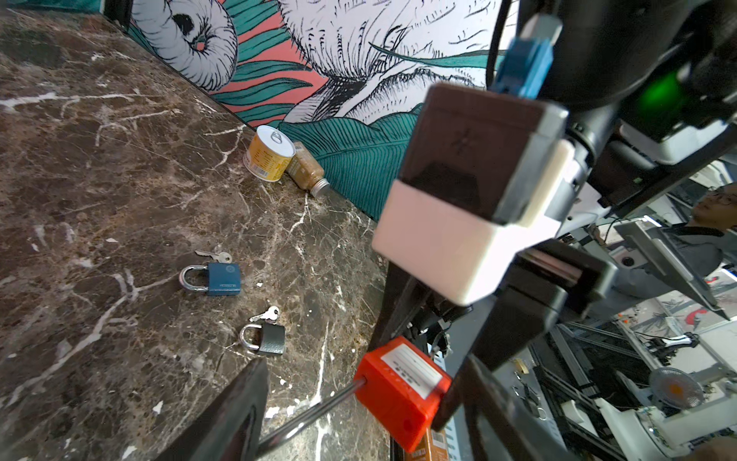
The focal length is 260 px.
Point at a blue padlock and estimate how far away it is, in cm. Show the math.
Pixel: (223, 274)
Edge pixels: (209, 263), (209, 295)
Span in the image = 295 - 263 = 32 px
Real span ~ 3.5 cm
Depth = focal length * real span / span in the image = 260 * 3.5 / 32 = 28.4 cm
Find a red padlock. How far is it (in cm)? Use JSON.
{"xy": [408, 385], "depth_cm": 12.5}
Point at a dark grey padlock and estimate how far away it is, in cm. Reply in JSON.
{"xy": [270, 346], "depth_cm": 29.3}
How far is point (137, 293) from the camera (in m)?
0.255
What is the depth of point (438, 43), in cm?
52.2
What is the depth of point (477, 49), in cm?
52.1
